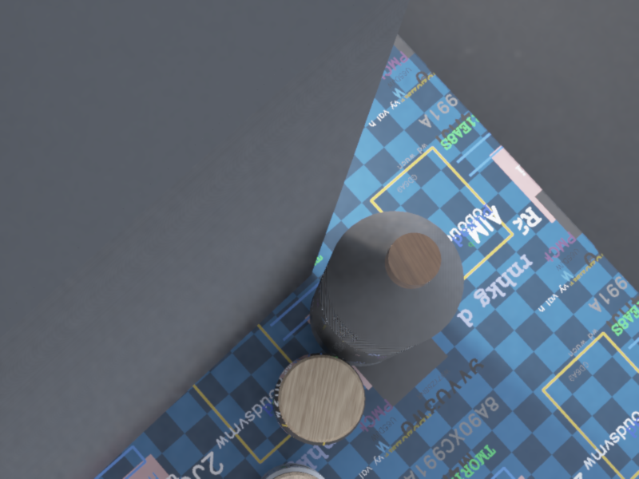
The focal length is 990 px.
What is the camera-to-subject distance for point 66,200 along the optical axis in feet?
0.84

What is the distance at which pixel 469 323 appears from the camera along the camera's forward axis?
869 millimetres

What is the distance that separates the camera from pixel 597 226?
1550mm

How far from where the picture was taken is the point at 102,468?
0.81 m

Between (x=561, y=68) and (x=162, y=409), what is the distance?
1.03 m

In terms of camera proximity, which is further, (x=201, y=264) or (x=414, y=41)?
(x=414, y=41)

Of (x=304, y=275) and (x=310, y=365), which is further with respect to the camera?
(x=304, y=275)

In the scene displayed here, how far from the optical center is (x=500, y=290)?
87.6 cm

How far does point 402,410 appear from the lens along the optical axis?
852mm

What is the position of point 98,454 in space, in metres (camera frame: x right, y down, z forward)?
(-0.154, 0.150, 0.693)

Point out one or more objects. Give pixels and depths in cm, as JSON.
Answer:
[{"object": "bottle", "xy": [386, 288], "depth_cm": 58.5}, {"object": "jar", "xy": [319, 399], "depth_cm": 71.6}]

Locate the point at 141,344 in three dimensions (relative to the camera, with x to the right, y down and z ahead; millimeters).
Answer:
(-78, 46, 438)

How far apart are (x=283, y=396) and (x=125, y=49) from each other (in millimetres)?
480

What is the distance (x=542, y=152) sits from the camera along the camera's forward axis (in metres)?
1.57

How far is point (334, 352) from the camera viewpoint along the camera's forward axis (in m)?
0.81

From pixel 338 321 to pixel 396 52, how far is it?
0.35 meters

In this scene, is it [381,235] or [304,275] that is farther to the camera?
[304,275]

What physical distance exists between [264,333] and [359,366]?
87mm
